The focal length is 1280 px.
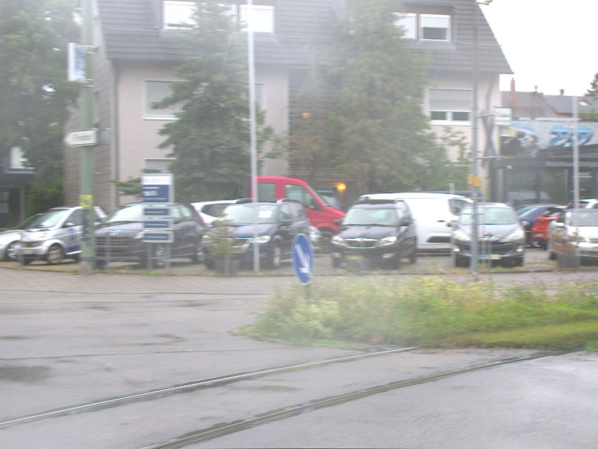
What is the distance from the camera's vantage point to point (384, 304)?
14793 millimetres

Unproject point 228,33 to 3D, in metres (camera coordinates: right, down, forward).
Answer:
(-2.35, -6.32, 42.57)

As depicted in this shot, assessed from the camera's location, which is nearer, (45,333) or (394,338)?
(394,338)

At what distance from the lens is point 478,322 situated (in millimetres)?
14933

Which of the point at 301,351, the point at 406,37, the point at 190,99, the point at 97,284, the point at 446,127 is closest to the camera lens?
the point at 301,351

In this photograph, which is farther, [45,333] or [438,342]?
[45,333]

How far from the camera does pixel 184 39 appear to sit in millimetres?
47617

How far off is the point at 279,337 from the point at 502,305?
3.14m

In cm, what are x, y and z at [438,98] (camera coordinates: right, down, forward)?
(554, -492, 5062)

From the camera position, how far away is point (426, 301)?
15316mm

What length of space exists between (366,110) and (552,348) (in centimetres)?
3368

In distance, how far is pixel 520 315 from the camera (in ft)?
51.3

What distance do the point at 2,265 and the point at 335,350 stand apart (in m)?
20.6

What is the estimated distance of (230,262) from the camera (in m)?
27.9

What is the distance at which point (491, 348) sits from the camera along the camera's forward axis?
1332 centimetres

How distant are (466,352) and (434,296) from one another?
2436 millimetres

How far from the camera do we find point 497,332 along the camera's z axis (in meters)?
14.4

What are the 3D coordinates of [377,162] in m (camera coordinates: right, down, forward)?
(2.82, -2.21, 45.95)

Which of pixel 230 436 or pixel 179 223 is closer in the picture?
pixel 230 436

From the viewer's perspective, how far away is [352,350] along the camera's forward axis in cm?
1326

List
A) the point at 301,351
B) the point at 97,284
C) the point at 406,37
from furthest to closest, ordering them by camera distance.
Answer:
the point at 406,37
the point at 97,284
the point at 301,351

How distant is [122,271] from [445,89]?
83.6ft

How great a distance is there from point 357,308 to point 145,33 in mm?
34165
